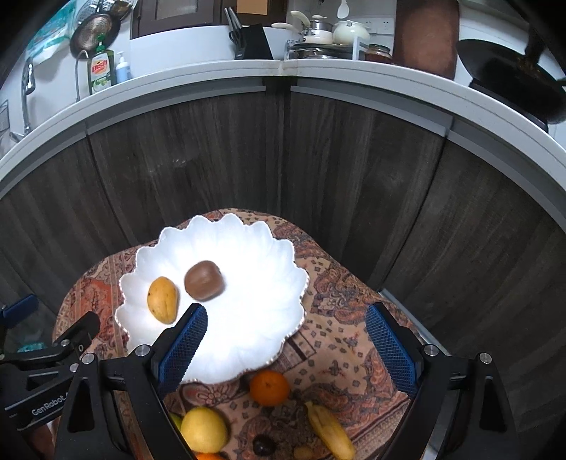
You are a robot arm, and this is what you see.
Which one's nearer, pixel (338, 282) or pixel (212, 331)?
Pixel (212, 331)
how far between pixel (116, 143) and pixel (336, 166)
Give it in centimetres.
Approx. 44.3cm
Depth to pixel (336, 166), please. Give it in centimetres.
Approx. 39.4cm
If you measured straight from pixel (357, 140) to pixel (328, 121) with a ruler, what would you get in centimetres?
Approx. 7.5cm
distance camera pixel (357, 140)
Give it in centimetres.
Approx. 32.5cm
How much is the distance from pixel (338, 282) to pixel (131, 113) in centimetres?
Approx. 50.3cm
Estimate how far from the lens pixel (328, 121) is. Give it in centimetres.
Approx. 35.7cm
